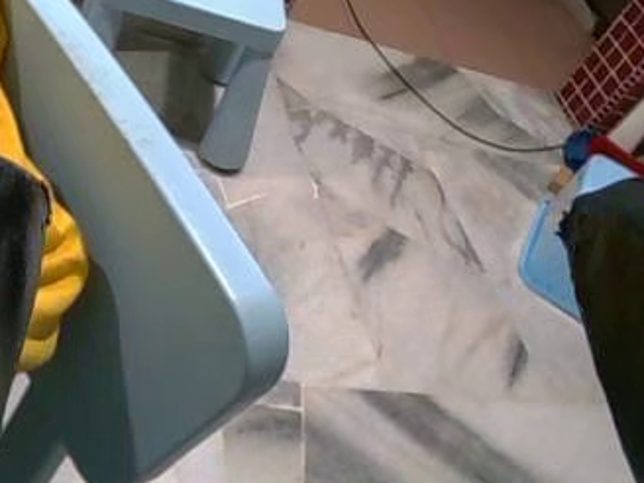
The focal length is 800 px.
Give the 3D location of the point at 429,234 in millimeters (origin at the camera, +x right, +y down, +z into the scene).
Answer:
(185, -14, 1444)

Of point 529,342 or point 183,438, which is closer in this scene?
point 183,438

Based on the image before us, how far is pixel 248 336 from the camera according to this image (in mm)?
363

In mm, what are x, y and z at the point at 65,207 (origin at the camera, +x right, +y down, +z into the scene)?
(-141, -19, 429)

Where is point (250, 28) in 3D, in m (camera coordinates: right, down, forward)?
(-0.106, -0.314, 1.159)

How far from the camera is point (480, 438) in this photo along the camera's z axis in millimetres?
1214

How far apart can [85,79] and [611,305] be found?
1.195 ft

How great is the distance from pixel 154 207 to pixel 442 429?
89.2 centimetres

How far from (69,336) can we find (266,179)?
0.921 metres

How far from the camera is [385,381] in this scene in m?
1.202

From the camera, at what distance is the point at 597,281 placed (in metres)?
0.096

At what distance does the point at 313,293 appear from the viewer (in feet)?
4.087

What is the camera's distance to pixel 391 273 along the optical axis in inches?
52.86

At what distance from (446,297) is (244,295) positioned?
1.026m

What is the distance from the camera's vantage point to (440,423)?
1200 millimetres

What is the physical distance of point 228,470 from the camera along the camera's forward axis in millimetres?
1012

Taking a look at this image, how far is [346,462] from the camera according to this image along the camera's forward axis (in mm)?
1094

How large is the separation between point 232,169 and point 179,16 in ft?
0.952

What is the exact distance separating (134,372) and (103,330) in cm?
3.0

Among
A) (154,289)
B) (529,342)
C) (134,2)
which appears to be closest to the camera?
(154,289)

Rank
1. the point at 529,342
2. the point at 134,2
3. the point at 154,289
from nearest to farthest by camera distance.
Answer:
the point at 154,289, the point at 134,2, the point at 529,342

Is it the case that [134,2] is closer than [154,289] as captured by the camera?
No

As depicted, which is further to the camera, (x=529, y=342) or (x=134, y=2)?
(x=529, y=342)
